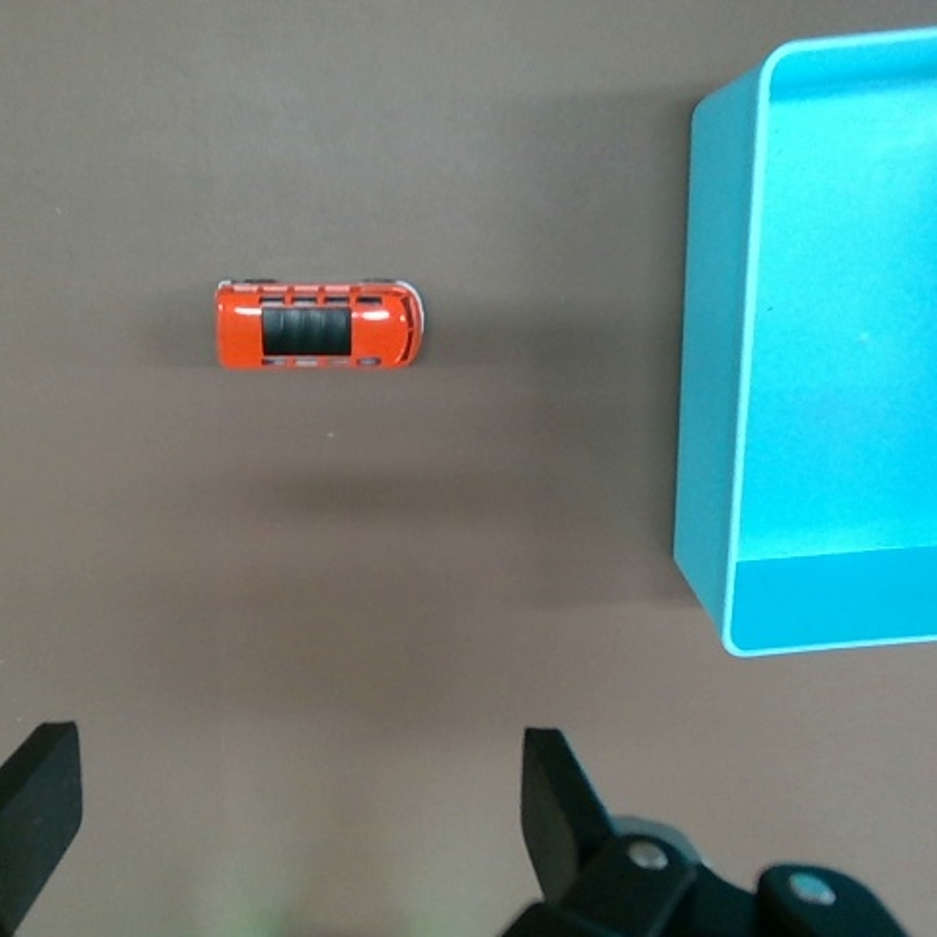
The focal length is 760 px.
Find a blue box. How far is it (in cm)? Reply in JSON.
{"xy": [828, 506], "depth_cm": 51.1}
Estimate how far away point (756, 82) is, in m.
0.346
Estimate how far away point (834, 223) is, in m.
0.454
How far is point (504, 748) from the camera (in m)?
0.576
